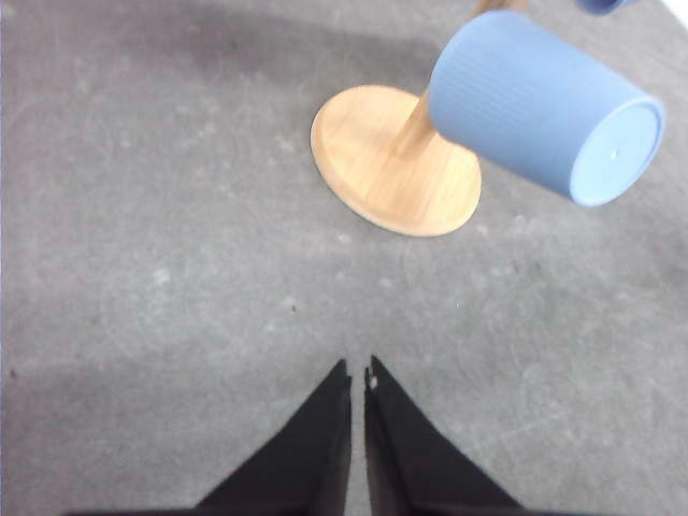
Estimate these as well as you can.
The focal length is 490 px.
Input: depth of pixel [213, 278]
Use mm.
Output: 301 millimeters from the camera.
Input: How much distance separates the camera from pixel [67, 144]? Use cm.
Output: Pixel [67, 144] sits about 31.3 centimeters away.
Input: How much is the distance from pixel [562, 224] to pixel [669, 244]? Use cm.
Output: roughly 13.4 centimeters
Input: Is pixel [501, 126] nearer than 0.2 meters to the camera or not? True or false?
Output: false
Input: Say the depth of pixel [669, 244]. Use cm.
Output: That's 49.5 centimeters.
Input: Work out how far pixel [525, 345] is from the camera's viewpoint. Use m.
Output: 0.359 meters, roughly.
